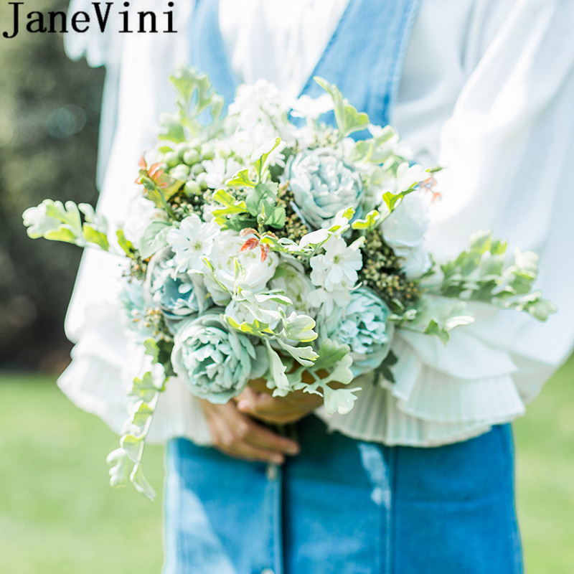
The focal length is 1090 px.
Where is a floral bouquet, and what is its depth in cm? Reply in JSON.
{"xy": [278, 254], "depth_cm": 89.7}
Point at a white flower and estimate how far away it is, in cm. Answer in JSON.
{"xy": [227, 267], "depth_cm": 87.4}
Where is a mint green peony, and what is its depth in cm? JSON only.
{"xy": [215, 358], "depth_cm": 86.5}
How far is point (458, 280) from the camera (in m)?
0.963
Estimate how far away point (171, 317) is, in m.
0.923
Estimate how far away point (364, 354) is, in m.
0.918
